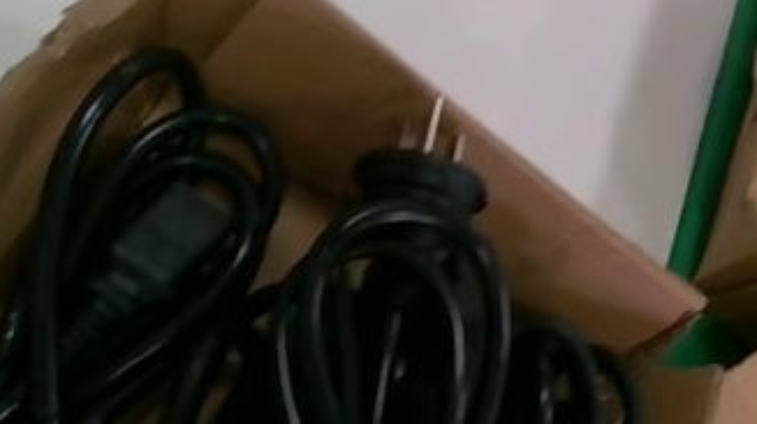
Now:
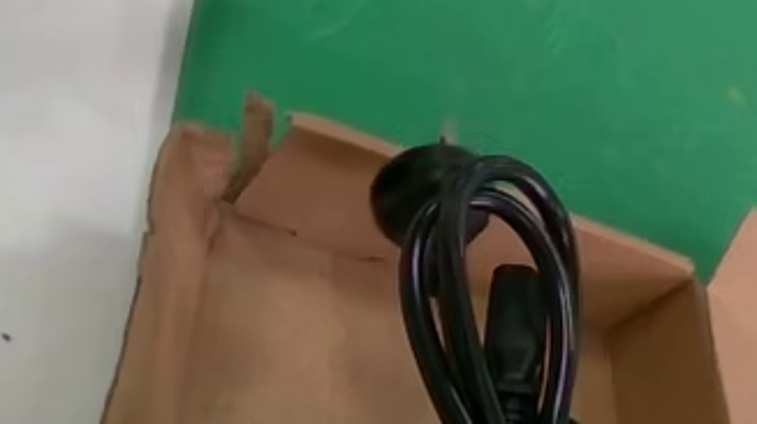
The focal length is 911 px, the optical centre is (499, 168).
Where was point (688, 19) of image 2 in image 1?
out of view
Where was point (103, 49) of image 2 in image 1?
out of view
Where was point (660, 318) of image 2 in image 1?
out of view
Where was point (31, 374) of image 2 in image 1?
out of view
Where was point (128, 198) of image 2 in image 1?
out of view
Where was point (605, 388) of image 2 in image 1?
out of view
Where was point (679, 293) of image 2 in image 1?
out of view
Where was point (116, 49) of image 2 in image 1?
out of view
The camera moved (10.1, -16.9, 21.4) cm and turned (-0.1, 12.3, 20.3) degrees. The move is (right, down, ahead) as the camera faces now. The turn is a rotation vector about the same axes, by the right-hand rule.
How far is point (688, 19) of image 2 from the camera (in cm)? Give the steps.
Match in image 1: out of view, so can't triangulate
Depth ≈ 60.5 cm
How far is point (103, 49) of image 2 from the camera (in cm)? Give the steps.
Match in image 1: out of view, so can't triangulate
Depth ≈ 34.2 cm
